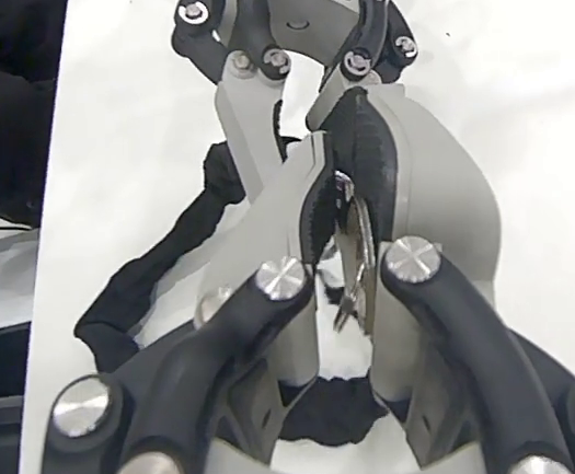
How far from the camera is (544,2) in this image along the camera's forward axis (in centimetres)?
30.7

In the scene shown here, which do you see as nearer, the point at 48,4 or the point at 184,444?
the point at 184,444

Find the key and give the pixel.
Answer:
(354,259)

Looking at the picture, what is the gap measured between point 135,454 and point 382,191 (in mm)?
56

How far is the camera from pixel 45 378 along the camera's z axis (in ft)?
1.184

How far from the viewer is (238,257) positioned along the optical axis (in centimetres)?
9.7

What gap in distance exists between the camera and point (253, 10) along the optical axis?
16.6 centimetres

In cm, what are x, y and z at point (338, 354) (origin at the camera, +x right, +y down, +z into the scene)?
(2.7, 6.1, 29.2)

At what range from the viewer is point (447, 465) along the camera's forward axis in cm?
6.7

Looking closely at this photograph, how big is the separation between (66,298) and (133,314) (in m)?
0.066

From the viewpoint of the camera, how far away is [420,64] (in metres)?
0.328

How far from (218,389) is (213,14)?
134 mm

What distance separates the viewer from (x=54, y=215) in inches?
15.82

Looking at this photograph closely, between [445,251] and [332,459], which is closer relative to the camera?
[445,251]

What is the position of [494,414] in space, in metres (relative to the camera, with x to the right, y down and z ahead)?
(0.026, 0.023, 0.068)

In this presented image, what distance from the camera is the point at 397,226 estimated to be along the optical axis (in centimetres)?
9.0

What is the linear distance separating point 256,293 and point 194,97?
0.333 m

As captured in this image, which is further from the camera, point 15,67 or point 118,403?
point 15,67
